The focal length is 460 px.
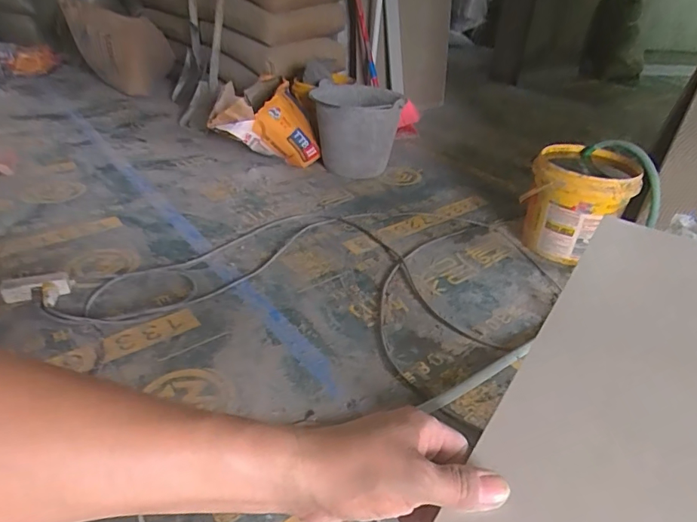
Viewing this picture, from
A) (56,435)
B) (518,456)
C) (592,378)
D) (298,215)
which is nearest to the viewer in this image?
(56,435)

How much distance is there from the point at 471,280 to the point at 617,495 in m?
0.83

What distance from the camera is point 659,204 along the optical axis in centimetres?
112.1

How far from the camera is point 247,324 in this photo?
0.93 m

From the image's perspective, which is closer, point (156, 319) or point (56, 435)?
point (56, 435)

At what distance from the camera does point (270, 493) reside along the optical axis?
0.25 metres

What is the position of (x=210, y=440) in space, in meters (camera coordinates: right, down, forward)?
(-0.074, 0.097, 0.249)

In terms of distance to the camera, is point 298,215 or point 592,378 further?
point 298,215

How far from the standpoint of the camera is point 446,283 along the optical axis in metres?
1.10

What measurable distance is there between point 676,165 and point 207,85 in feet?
5.48

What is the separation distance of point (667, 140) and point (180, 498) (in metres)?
1.29

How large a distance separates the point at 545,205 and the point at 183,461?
1115 millimetres

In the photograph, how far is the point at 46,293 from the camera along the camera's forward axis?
93.1cm

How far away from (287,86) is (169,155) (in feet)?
1.62

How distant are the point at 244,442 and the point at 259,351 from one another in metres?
0.64

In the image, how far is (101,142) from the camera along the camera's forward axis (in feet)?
5.59

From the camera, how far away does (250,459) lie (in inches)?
9.88

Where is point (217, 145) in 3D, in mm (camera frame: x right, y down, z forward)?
(-482, -424, 1699)

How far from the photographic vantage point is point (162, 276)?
1.04 m

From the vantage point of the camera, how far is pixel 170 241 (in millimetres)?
1168

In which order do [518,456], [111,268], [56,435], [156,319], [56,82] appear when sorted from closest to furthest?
[56,435]
[518,456]
[156,319]
[111,268]
[56,82]

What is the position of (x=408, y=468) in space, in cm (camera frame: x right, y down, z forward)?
(3.4, 11.6, 25.8)

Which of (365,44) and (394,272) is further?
(365,44)
